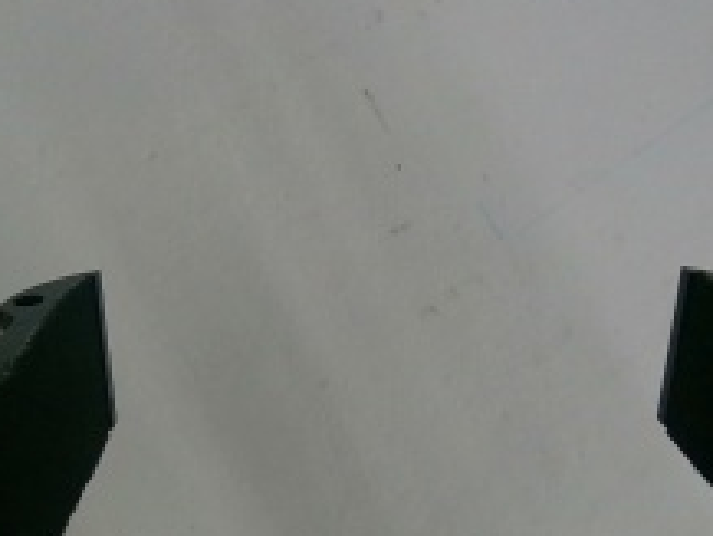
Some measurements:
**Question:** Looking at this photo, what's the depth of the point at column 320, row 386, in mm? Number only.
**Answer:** 218

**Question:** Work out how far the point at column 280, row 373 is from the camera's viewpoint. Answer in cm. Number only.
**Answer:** 21.6

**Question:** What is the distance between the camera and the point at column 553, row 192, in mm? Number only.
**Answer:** 243

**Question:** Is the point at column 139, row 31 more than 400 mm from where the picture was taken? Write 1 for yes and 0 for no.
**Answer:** 0

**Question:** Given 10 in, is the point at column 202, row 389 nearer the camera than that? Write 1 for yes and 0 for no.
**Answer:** 1

